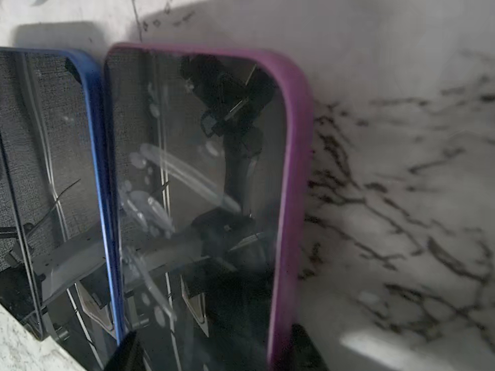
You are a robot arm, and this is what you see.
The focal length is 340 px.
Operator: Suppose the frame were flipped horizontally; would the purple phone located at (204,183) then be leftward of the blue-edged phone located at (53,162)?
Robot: Yes
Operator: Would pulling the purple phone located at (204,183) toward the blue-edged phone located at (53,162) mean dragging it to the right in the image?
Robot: No
